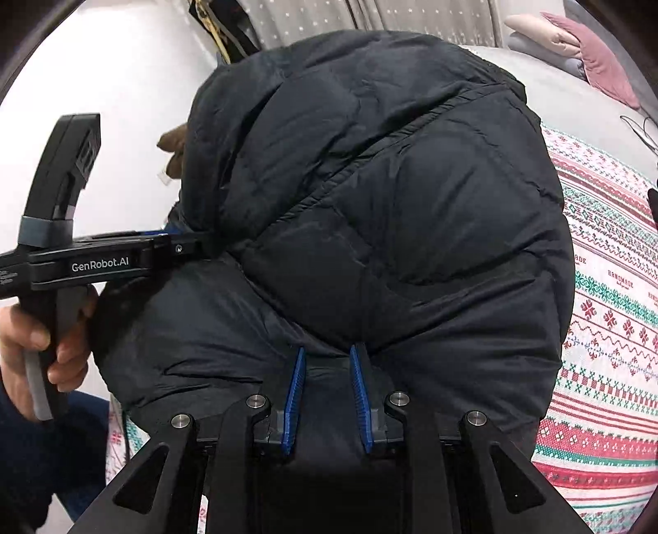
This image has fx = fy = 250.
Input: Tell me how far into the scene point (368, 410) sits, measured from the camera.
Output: 7.2 cm.
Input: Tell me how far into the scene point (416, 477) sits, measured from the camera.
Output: 4.4 cm.
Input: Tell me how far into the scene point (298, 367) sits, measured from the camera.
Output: 9.7 cm.
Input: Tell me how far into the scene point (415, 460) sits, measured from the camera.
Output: 5.0 cm.
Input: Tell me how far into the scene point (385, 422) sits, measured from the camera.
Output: 6.8 cm.
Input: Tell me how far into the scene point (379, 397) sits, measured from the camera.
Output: 7.8 cm.
